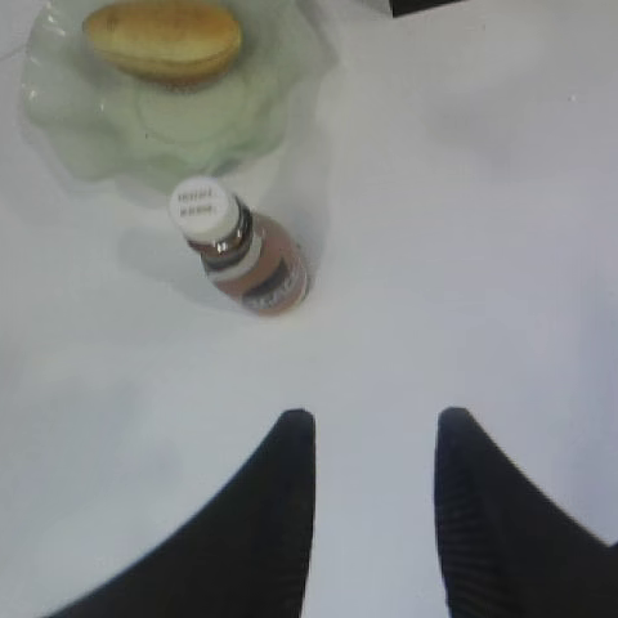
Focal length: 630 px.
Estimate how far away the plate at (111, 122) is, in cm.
45.1
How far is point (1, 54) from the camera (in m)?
0.54
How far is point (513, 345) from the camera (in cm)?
44.3
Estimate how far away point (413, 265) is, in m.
0.46
